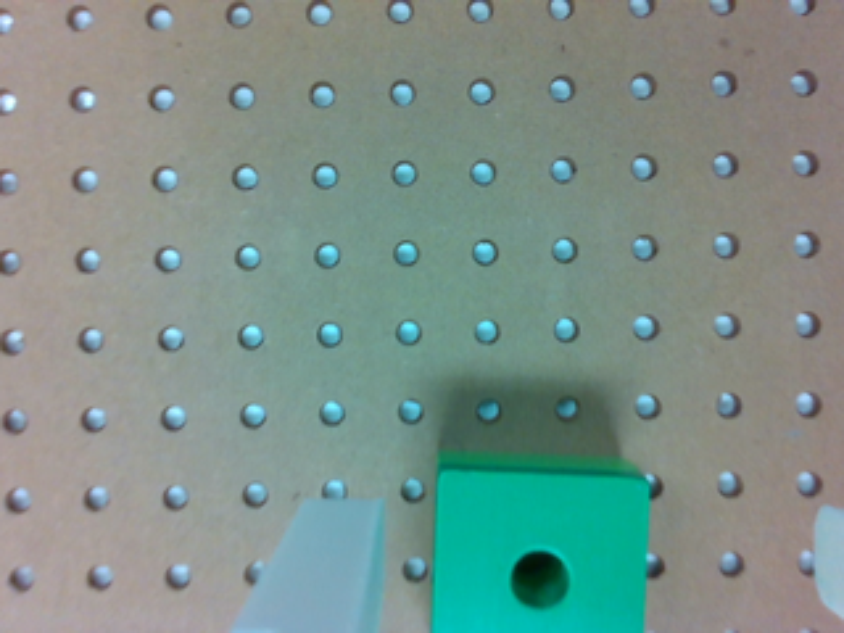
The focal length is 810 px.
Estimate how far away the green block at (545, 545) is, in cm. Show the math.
True size ≈ 5.9 cm
Endpoints: (437, 541), (647, 549)
Apparent size = √((647 - 437)² + (549 - 541)²) = 210 px
Depth = focal length · true size / apparent size = 810 · 5.9 / 210 = 22.8 cm
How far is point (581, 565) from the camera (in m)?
0.228
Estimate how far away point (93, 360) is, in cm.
25.9
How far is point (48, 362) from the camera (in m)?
0.259
